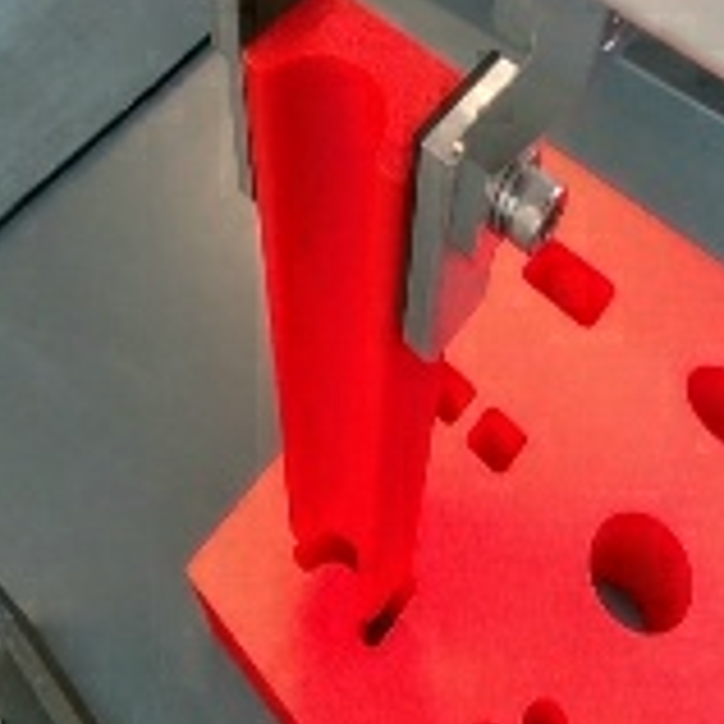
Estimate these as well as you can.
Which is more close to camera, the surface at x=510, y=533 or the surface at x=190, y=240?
the surface at x=510, y=533
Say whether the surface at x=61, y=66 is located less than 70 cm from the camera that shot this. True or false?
true
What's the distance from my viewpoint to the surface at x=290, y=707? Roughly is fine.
roughly 24 cm
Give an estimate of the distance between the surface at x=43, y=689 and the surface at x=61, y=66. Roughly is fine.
roughly 30 cm
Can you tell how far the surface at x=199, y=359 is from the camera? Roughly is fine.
roughly 36 cm
